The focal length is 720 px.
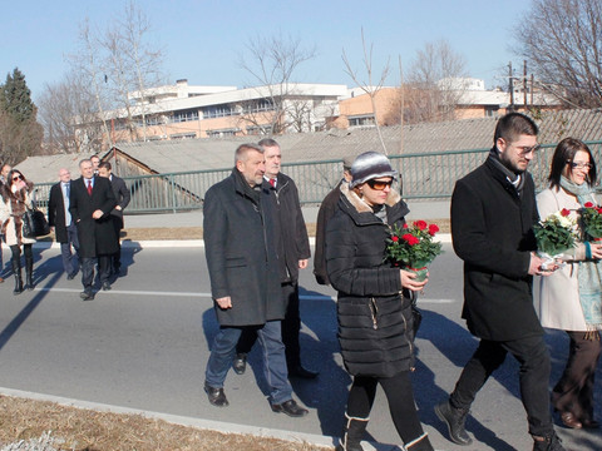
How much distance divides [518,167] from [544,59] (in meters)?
33.3

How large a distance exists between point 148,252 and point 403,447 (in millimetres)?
12056

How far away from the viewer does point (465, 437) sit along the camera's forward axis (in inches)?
179

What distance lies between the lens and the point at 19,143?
156ft

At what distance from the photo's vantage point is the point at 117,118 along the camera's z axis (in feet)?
163

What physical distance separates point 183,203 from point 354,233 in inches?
750

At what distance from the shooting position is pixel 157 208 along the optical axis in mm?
22657

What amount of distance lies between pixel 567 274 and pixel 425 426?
4.55ft

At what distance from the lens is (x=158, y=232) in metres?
17.9

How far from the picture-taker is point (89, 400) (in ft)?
19.7

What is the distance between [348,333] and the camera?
387 cm

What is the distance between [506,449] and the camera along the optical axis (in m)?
4.48

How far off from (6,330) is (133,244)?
305 inches

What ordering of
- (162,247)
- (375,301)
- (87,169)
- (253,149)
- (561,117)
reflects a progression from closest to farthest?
(375,301)
(253,149)
(87,169)
(162,247)
(561,117)

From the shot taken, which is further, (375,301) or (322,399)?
(322,399)

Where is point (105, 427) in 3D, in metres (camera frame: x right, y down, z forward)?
(-1.36, 1.41, 4.98)

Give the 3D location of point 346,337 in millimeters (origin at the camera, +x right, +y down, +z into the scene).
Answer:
(246, 605, 3875)

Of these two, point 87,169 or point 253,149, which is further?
point 87,169

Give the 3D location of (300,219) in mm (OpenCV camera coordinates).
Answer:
(-6, -49, 6200)

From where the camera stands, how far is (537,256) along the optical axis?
3.92m

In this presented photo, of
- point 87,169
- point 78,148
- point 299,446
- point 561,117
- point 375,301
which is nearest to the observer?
point 375,301

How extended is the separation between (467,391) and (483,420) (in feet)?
2.17

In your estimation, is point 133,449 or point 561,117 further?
point 561,117
